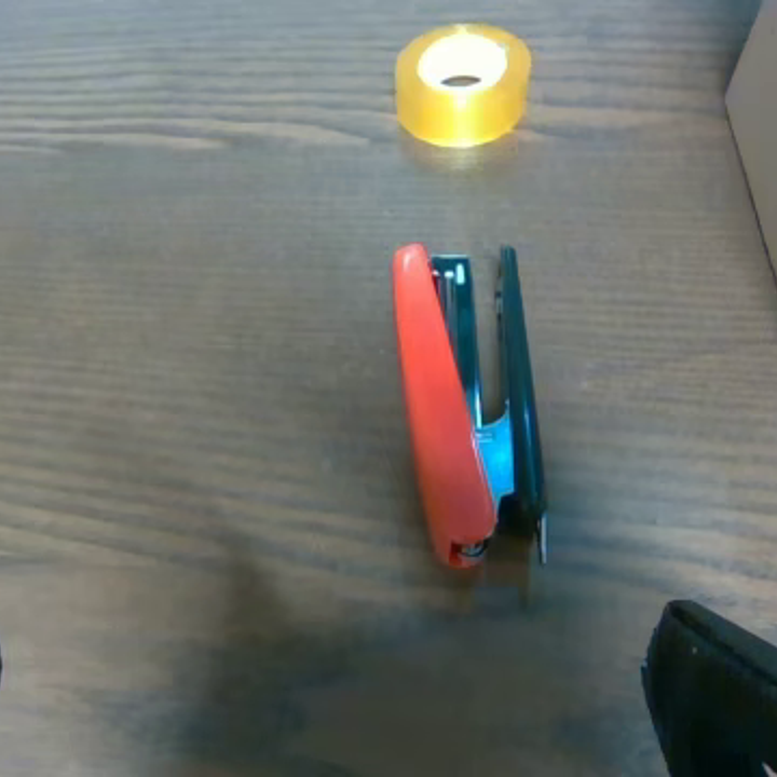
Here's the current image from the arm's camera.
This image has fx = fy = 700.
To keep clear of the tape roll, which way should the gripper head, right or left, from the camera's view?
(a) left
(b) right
a

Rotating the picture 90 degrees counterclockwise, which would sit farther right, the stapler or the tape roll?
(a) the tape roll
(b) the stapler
b

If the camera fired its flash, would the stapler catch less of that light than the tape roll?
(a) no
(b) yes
a

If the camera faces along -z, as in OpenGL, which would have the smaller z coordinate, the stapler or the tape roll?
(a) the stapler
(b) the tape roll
b

